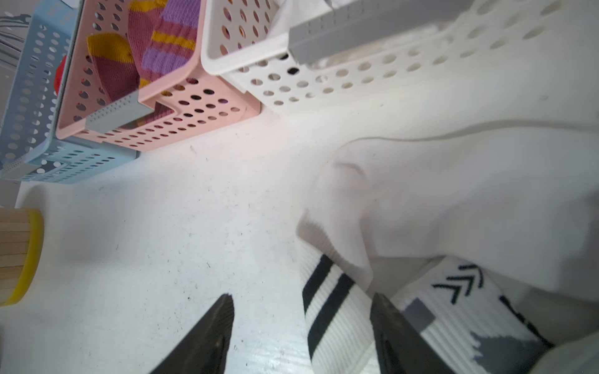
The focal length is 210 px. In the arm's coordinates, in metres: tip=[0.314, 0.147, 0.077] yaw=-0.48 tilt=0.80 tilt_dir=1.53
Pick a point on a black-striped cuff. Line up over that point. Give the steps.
Black-striped cuff: at (334, 323)
Going straight down, the gripper lands at: (329, 286)
Offset right in the image: about 0.002 m
Offset up in the image: about -0.021 m
Image right, in the arm's axes = (cos(yaw), sin(yaw)) = (cos(-0.48), sin(-0.48)) = (0.887, -0.462)
Image up, in the arm's axes = (-sin(yaw), cos(yaw)) = (0.462, 0.887)
Move = offset right * image right + offset up * image up = 0.002 * (0.887, -0.462) + (-0.021) * (0.462, 0.887) = (-0.008, -0.020) m
Target = tip + move = (0.314, 0.147) + (-0.008, -0.020) = (0.306, 0.127) m
Distance to move = sqrt((-0.008)^2 + (-0.020)^2) = 0.022 m
Lined up before moving (within 0.02 m)? 0.022 >= 0.02, so no
